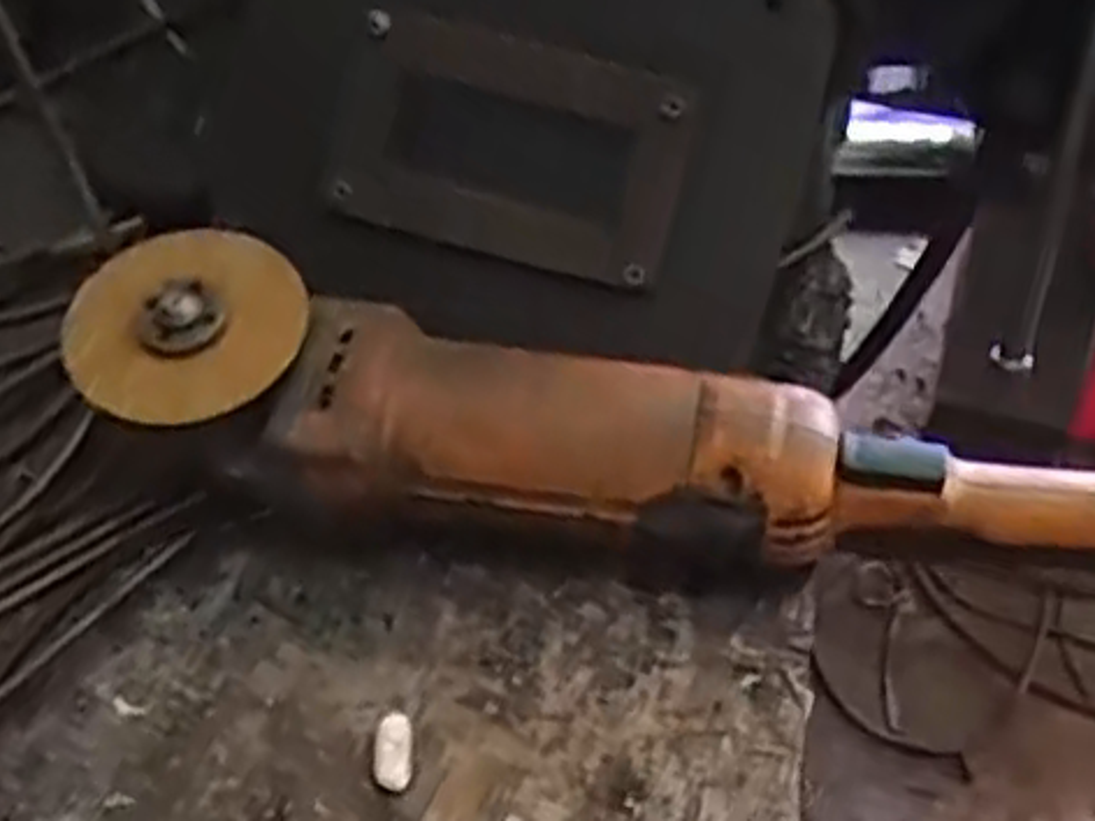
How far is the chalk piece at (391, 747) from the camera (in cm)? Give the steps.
Endpoints: (393, 710), (392, 794)
Real size ≈ 2.7 cm
Size in pixels = sqrt((393 - 392)^2 + (794 - 710)^2) = 84 px
Focal length ≈ 1290 px
Depth = focal length * real size / size in pixels = 1290 * 2.7 / 84 = 41.5 cm
